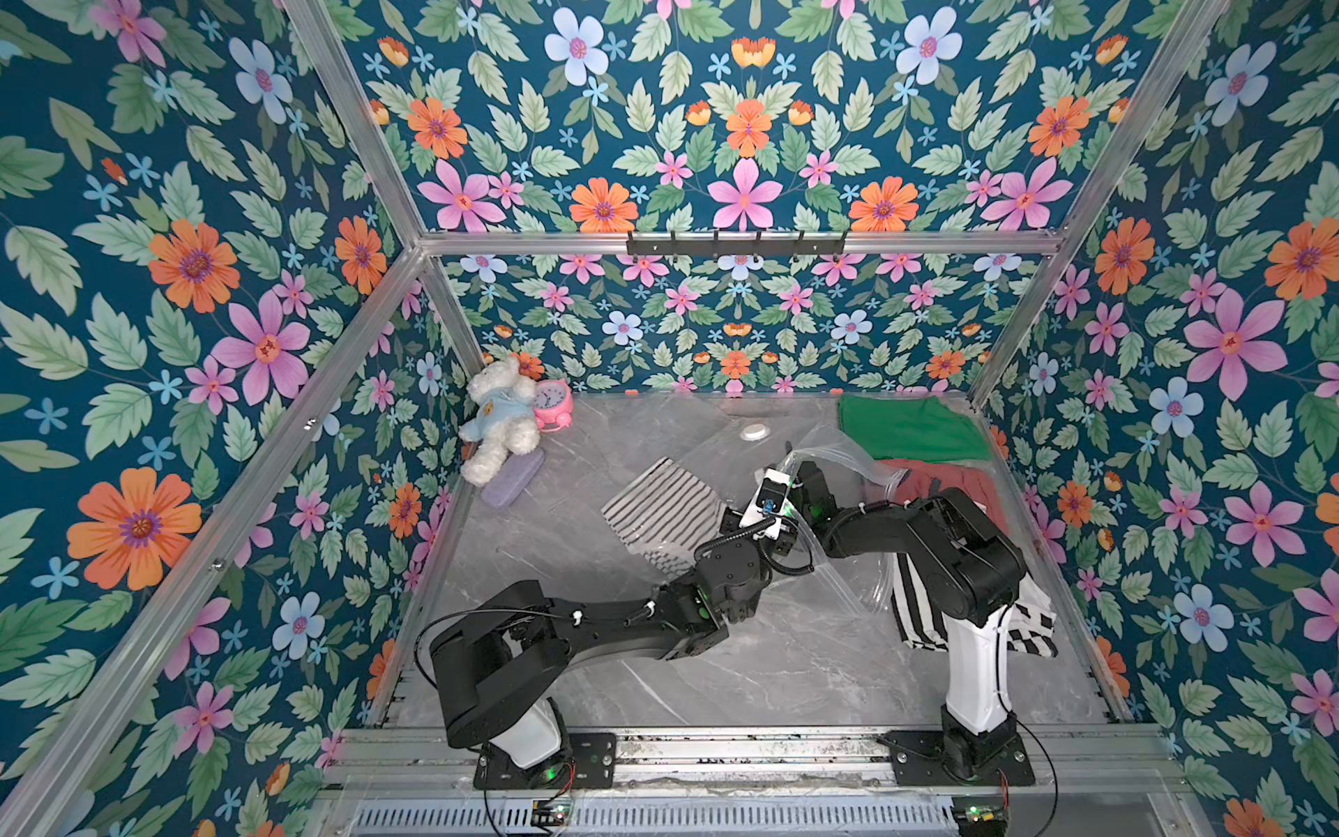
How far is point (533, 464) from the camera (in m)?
1.067
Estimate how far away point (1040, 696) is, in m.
0.813
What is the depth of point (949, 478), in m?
1.053
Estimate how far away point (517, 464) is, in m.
1.058
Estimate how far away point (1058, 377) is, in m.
0.999
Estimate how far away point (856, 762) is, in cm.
76.2
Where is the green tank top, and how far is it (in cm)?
(895, 428), 115.8 cm
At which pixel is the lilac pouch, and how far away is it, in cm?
(516, 471), 104.5 cm
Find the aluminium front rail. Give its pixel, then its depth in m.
(429, 759), 0.767 m
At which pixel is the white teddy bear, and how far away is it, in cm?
(503, 420), 107.8 cm
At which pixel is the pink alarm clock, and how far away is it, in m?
(554, 400), 1.188 m
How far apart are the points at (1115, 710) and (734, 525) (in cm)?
72.8
